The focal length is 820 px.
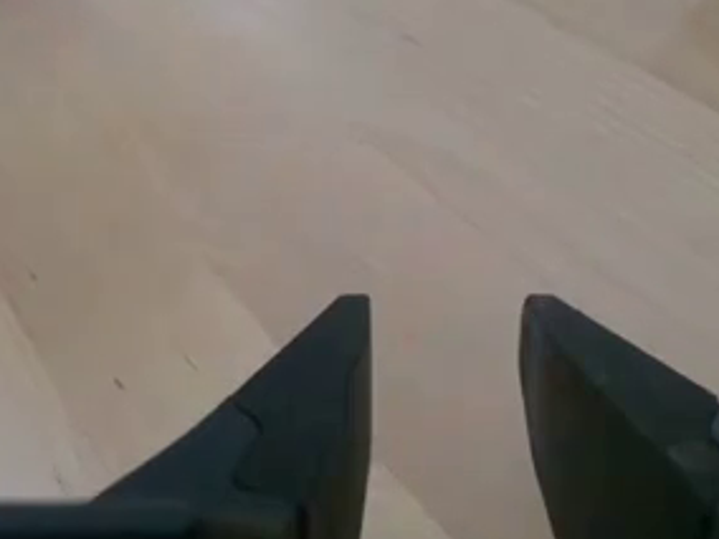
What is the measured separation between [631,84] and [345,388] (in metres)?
0.11

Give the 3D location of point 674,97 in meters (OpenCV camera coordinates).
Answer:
(0.062, -0.034, 0.158)

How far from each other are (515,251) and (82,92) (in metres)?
0.14

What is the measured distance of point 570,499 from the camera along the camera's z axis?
0.291 ft

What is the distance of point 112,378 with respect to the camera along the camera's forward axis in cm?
19.5

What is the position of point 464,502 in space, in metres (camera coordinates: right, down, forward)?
(0.019, 0.041, 0.150)

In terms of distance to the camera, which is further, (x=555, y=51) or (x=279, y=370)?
(x=555, y=51)

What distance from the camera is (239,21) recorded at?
0.22m

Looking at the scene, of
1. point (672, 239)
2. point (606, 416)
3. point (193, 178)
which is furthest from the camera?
point (193, 178)

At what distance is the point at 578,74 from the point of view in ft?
0.55

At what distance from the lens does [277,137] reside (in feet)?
0.65

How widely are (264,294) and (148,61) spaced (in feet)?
0.28

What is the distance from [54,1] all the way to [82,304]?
0.364 ft

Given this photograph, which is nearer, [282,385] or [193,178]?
[282,385]

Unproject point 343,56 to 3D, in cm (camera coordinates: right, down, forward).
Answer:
(-0.4, -5.2, 19.9)

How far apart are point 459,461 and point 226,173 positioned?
0.300ft

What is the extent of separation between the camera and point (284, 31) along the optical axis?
21.0 centimetres

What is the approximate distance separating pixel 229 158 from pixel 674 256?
4.25 inches

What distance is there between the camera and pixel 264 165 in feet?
0.65

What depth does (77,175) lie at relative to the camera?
22.5 centimetres

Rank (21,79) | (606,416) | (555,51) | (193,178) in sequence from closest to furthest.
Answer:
(606,416), (555,51), (193,178), (21,79)

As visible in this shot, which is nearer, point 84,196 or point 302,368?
point 302,368

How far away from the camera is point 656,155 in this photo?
0.16m
